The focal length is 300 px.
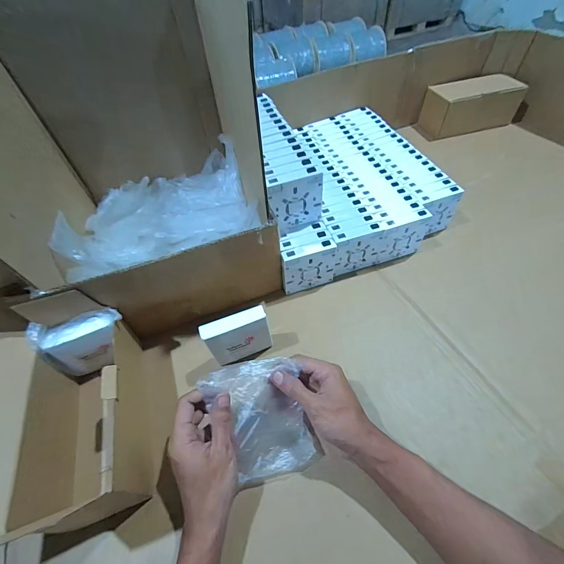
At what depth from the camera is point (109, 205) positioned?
539mm

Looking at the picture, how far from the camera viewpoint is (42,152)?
437 mm

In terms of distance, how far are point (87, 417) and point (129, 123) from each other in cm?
47.8

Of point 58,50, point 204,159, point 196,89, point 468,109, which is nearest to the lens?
point 58,50

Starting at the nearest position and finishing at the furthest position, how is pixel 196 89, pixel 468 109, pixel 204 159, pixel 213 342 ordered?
pixel 213 342 → pixel 196 89 → pixel 204 159 → pixel 468 109

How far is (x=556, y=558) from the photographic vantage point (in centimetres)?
26.1

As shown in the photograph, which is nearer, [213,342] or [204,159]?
[213,342]

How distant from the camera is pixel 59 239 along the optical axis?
418 millimetres

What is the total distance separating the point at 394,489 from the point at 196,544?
19.7 cm

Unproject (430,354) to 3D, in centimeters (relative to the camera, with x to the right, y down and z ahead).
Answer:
(21.9, 10.7, 44.8)

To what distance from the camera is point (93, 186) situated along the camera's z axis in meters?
0.555

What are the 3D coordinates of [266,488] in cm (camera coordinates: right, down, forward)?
(-1.8, 23.7, 34.6)

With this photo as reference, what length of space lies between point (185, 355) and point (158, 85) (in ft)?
1.470

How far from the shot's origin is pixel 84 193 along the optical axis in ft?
1.785

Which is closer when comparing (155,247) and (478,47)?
(155,247)

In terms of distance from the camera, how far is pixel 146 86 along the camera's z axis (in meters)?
0.502

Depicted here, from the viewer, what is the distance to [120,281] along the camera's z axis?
383 mm

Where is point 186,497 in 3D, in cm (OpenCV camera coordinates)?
(-9.5, 21.4, 30.1)

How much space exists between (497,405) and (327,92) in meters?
0.660

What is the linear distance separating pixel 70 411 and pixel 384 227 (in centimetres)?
51.7

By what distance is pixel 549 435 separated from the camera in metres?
0.363

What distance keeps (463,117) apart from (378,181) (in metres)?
0.392
